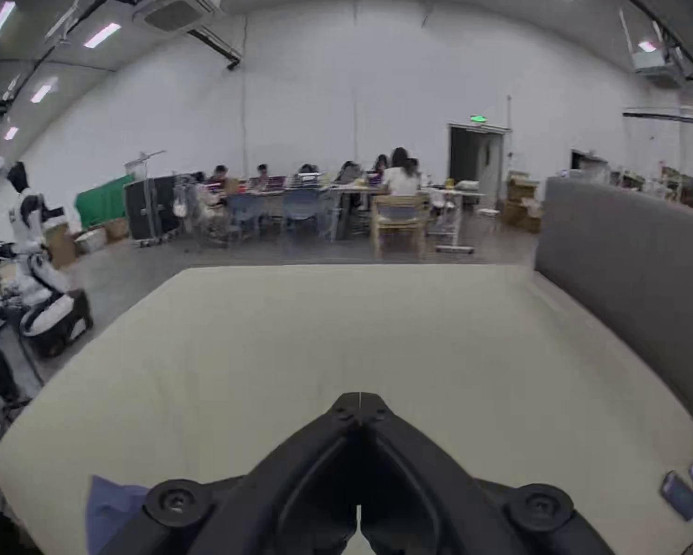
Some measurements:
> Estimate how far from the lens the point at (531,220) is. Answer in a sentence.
The z-distance from the camera to the point at (531,220) is 4.26 m.
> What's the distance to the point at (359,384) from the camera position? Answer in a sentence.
The point at (359,384) sits 0.58 m from the camera.
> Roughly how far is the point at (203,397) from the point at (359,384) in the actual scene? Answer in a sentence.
The estimated distance from the point at (359,384) to the point at (203,397) is 0.37 m.
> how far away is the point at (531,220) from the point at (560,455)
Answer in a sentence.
The Euclidean distance from the point at (560,455) to the point at (531,220) measures 5.28 m.
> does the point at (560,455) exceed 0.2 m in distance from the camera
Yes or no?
Yes.
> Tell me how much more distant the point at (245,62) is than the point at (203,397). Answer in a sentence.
From the camera, the point at (245,62) is more distant than the point at (203,397) by 4.08 m.
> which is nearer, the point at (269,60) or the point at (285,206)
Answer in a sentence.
Of the point at (285,206) and the point at (269,60), the one nearer the lens is the point at (285,206).
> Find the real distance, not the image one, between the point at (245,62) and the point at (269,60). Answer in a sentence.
The distance separating the point at (245,62) and the point at (269,60) is roughly 0.61 m.
